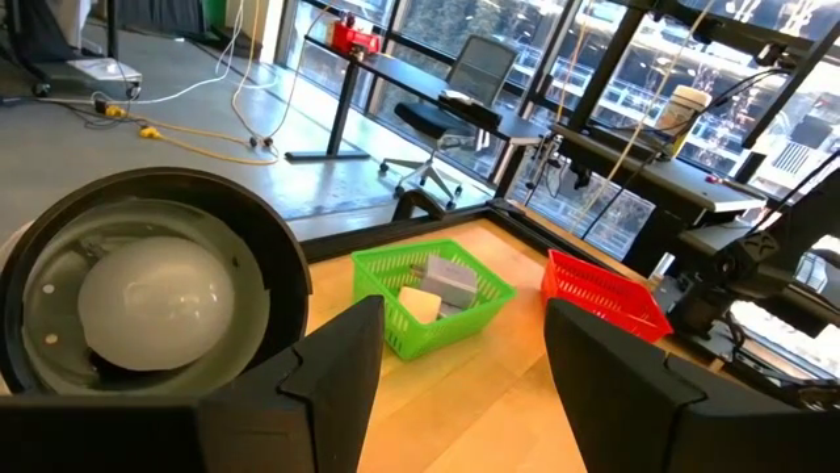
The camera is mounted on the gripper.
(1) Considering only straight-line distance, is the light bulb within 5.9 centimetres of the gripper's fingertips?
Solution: no
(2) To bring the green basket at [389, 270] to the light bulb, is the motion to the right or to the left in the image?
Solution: left
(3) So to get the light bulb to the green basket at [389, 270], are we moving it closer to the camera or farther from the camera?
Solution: farther
